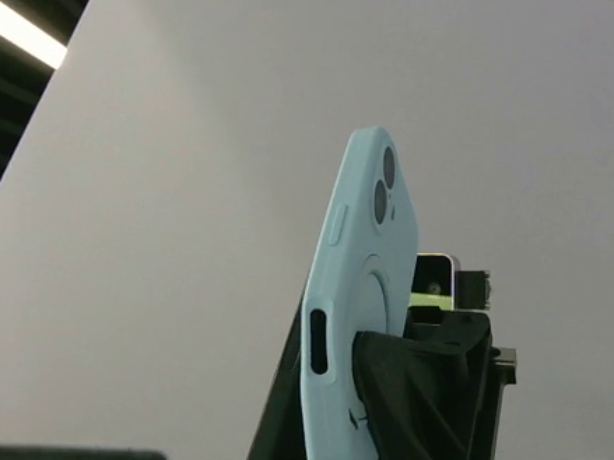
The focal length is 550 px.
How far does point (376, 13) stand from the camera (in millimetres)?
628

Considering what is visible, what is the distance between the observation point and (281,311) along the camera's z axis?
628mm

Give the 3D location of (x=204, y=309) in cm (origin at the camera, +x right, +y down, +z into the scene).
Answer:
(-11.1, 8.7, 62.2)

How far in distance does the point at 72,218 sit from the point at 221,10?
0.28m

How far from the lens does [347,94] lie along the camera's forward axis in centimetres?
62.6

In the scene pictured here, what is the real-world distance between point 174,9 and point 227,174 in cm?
19.5

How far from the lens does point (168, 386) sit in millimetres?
626

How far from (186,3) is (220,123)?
0.14m

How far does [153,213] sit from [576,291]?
1.617ft

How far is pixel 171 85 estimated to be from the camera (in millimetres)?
623

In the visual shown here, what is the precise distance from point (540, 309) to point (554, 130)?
213 mm

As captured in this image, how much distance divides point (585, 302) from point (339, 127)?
352mm

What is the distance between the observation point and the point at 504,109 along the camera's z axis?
0.63 metres

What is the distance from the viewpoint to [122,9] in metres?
0.62

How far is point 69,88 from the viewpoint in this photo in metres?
0.62

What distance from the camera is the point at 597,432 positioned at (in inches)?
24.24

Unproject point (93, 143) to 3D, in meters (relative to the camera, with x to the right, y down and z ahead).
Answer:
(-0.235, -0.096, 0.626)

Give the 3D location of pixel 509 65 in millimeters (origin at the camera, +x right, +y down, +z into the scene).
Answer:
(241, -196, 628)
